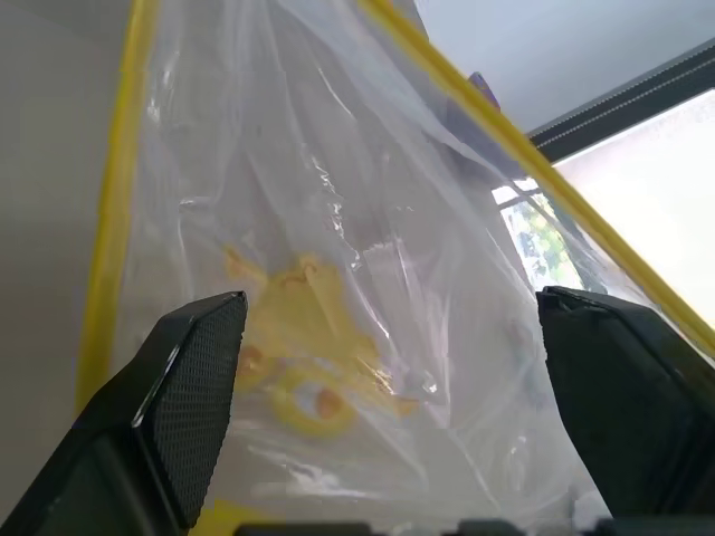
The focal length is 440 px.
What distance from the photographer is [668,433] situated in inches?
2.43

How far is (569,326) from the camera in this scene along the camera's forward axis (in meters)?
0.087

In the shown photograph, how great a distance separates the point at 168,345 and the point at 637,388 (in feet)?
0.242

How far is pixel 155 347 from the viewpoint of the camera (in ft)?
0.230

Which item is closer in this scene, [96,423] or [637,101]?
[96,423]

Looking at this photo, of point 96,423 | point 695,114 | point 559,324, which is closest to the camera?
point 96,423

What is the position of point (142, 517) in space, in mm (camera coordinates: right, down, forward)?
(-30, 36, 62)

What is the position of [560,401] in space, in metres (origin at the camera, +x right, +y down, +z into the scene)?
(0.043, 0.028, 0.091)

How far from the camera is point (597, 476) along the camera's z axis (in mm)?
77

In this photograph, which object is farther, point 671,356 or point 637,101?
point 637,101

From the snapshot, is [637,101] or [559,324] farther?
[637,101]

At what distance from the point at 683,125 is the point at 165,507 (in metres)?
0.938

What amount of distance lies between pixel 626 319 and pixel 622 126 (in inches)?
33.92

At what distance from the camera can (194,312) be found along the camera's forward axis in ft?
0.266

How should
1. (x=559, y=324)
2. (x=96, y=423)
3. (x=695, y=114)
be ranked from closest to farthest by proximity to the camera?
(x=96, y=423)
(x=559, y=324)
(x=695, y=114)

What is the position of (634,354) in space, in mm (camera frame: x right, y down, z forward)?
(44, 14, 68)

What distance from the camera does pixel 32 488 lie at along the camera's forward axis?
0.054 metres

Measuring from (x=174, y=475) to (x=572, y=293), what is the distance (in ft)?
0.262

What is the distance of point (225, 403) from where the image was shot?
0.092 meters

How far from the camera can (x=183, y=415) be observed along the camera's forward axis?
0.229ft

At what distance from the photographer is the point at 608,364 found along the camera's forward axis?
0.074m
